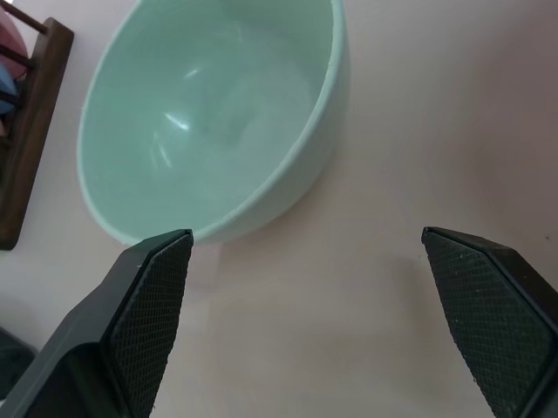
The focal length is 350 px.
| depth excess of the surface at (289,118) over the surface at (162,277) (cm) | 9.6 |
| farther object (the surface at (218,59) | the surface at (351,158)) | surface at (218,59) |
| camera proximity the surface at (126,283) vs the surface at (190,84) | surface at (126,283) |
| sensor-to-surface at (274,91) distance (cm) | 18.2 |
